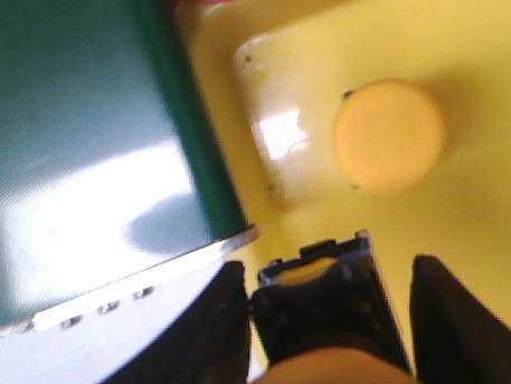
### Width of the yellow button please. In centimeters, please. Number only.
3.7

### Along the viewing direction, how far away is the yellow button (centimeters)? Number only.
18.5

